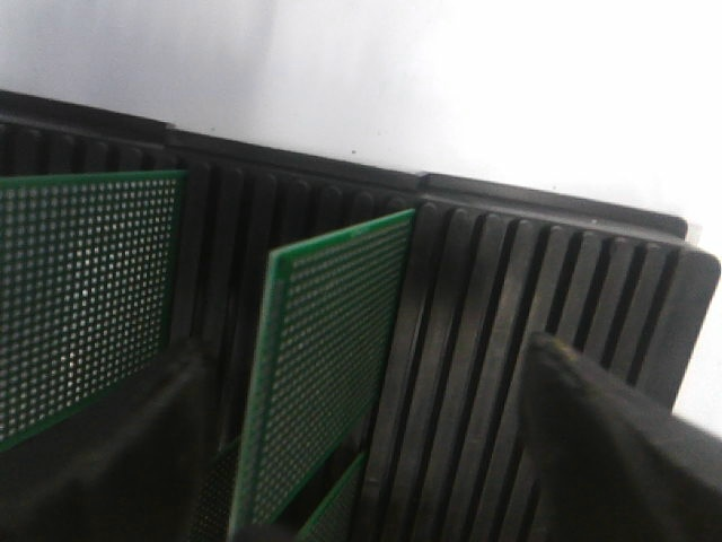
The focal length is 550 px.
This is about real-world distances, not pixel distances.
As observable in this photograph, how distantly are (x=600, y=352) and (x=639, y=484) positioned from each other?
93 mm

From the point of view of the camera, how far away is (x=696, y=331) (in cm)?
16.2

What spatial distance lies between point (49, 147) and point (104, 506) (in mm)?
116

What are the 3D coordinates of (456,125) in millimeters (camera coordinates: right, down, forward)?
(32, -41, 189)

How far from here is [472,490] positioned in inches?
6.89

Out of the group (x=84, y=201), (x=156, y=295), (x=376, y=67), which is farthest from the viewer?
(x=376, y=67)

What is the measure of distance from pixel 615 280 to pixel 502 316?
0.033m

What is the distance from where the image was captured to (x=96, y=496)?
0.073 m

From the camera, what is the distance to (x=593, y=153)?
7.48 inches

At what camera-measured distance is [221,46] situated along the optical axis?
0.609 feet

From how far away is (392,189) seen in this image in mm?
165

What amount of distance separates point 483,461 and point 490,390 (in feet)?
0.082

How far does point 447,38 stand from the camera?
185 mm

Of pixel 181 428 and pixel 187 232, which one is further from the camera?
pixel 187 232

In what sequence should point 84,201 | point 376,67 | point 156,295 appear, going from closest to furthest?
1. point 84,201
2. point 156,295
3. point 376,67

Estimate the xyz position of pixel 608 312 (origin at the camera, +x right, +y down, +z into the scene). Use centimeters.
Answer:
(7.1, 1.9, 16.1)

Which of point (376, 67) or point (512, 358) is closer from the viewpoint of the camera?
point (512, 358)

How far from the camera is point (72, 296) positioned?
5.06 inches

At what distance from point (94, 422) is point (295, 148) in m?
0.125

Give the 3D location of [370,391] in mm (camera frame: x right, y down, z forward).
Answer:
(2, 42, 161)

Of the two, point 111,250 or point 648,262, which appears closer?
point 111,250

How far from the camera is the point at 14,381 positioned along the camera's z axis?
0.119 m

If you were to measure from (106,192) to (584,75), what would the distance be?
0.501ft
